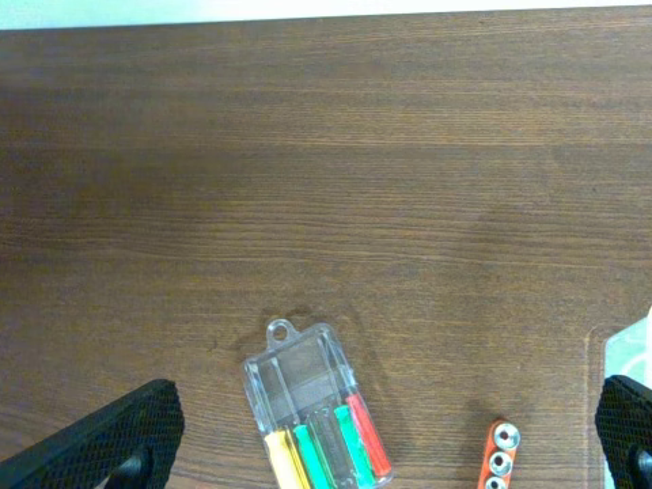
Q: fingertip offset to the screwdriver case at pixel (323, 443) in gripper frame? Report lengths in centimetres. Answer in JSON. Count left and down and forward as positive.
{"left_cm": 4.6, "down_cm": 17.9, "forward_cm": 13.8}
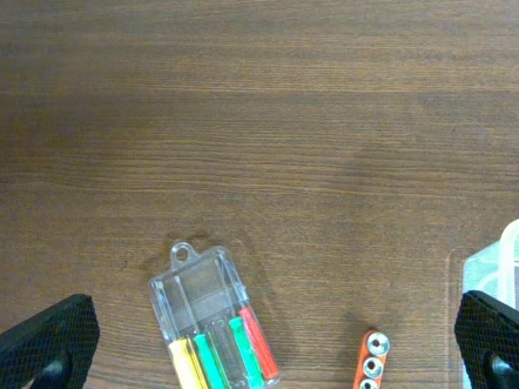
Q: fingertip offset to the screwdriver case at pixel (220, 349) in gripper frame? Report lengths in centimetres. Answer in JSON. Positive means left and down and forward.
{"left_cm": 4.6, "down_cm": 17.9, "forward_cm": 13.8}
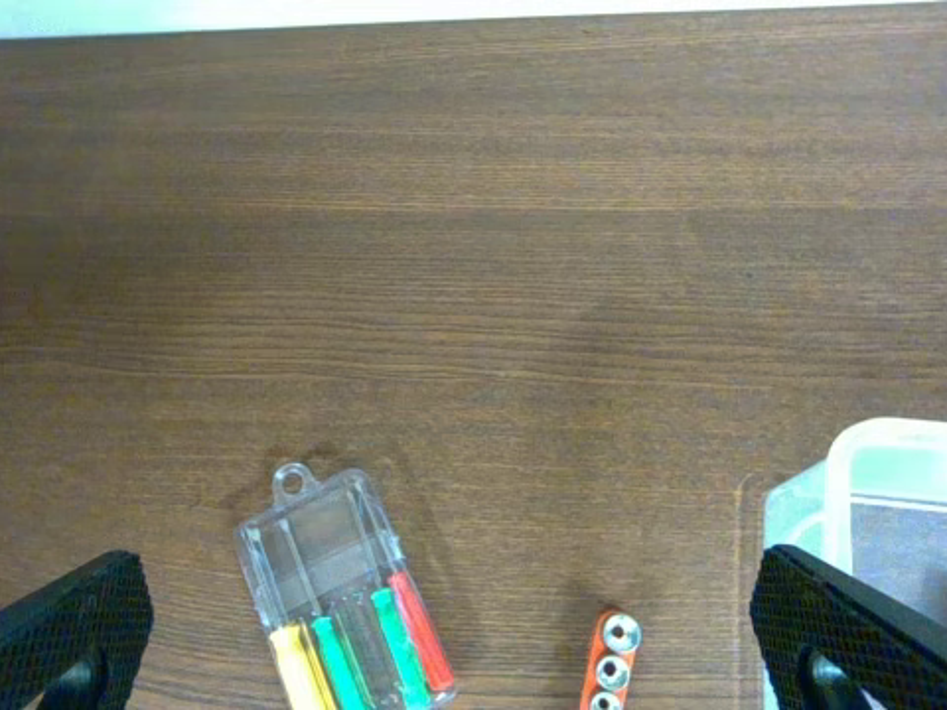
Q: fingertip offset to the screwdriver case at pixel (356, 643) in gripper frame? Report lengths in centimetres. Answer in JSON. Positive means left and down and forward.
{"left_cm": 4.6, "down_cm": 17.9, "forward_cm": 13.8}
